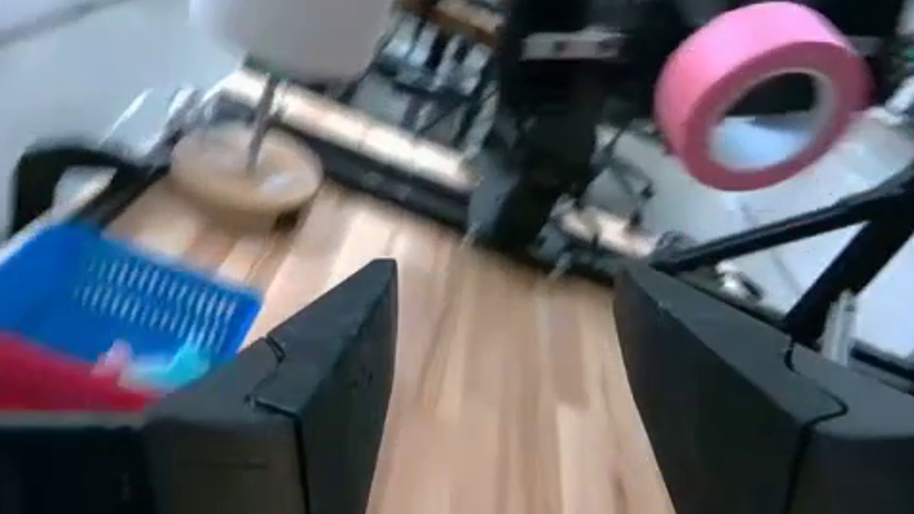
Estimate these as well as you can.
Question: How far into the scene is the basket near column 77, row 293, counting from the camera, in centimeters?
Answer: 43.6

Question: What translation, sideways and vertical only, points the jaws at the pink tape roll near column 769, row 41, in centimeters? Positive means right and down.
Answer: (+8.7, -3.5)

Question: How much lateral travel brings the tool tip in line with the basket near column 77, row 293, in centimeters? Positive means right.
Answer: -27.8

Question: Along the tool's pointing axis, how far past the tip is the pink tape roll near column 769, row 41, in centimeters?
Answer: 9.9

